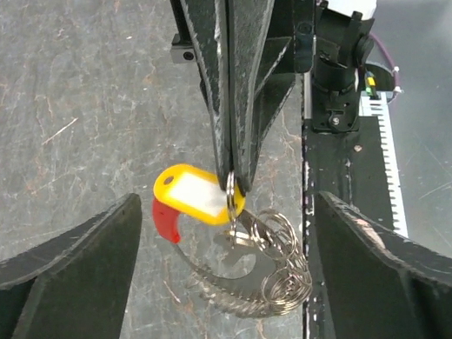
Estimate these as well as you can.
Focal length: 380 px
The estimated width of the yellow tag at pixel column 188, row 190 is 20 mm.
